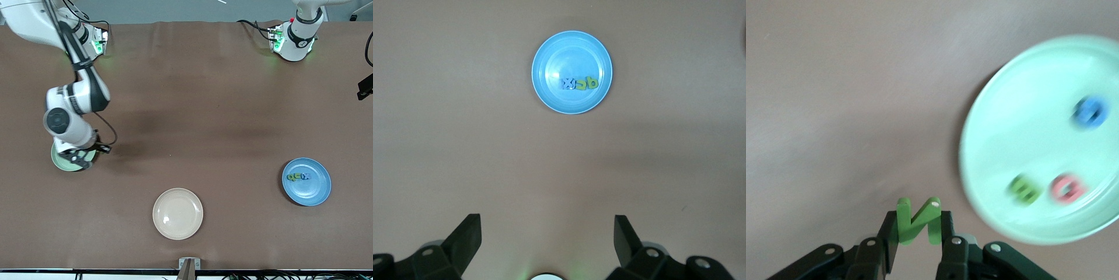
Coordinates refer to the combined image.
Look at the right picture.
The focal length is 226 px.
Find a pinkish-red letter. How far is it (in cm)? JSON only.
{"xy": [1067, 188], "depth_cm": 24.0}
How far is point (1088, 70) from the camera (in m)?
0.216
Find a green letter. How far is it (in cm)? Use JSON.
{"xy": [1024, 189], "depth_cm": 23.6}
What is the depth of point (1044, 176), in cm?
24.0
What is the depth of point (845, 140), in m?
0.226
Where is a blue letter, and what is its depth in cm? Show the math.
Location: (1089, 112)
Opposite edges: (1091, 96), (1091, 127)
Apparent span = 127 − 96 = 31 px
Physical span ≈ 3.2 cm
Distance = focal length × physical span / apparent span = 226 × 3.2 / 31 = 23.3 cm
